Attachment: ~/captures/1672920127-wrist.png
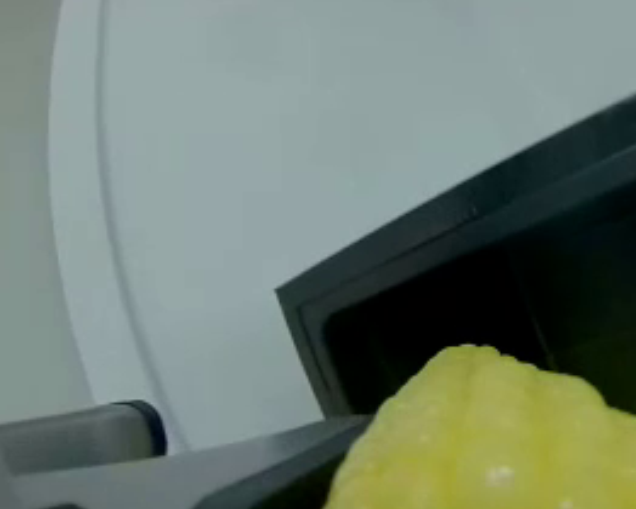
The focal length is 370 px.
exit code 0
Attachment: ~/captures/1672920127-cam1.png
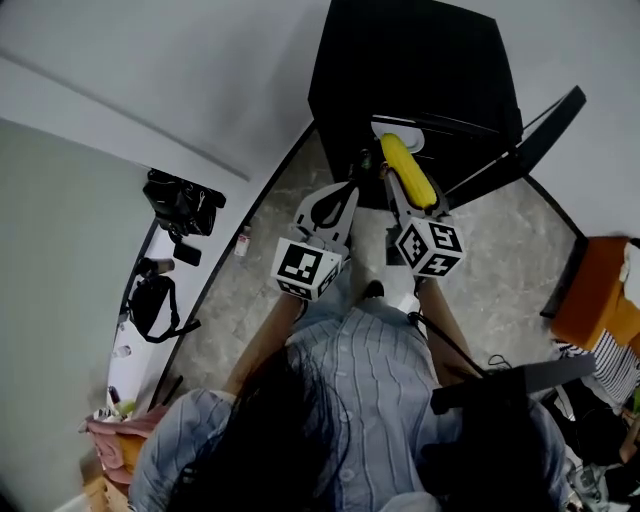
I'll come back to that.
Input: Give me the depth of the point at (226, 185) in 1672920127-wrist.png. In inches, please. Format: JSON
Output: {"estimate_in": 28.0}
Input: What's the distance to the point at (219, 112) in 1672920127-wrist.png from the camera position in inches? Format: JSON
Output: {"estimate_in": 29.4}
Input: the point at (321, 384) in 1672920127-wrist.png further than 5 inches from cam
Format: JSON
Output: {"estimate": true}
